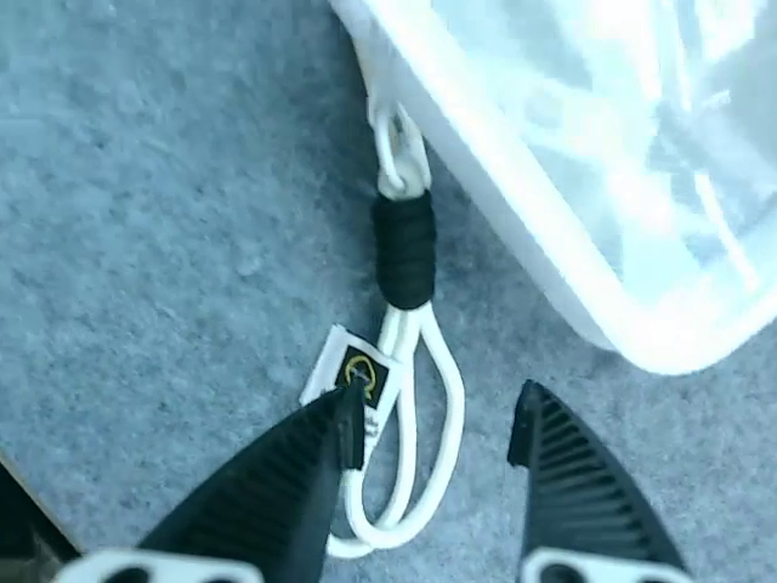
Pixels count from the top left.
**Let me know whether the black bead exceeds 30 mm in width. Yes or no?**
no

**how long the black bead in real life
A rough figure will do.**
31 mm or so.

